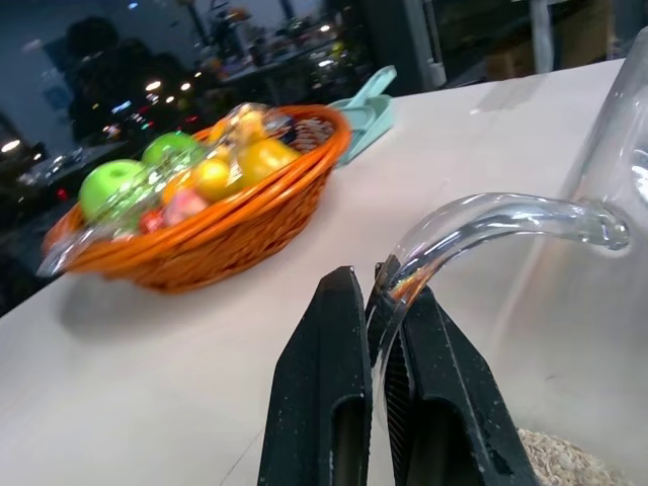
Which of the spot at [194, 185] and the spot at [286, 119] is at the front, depth-wise?
spot at [194, 185]

Of the spot at [345, 358] and the spot at [152, 178], which sits deeper in the scene?
spot at [152, 178]

Compute the norm of the vector from the spot at [286, 119] to the spot at [345, 358]. Measure in centimeters.
28

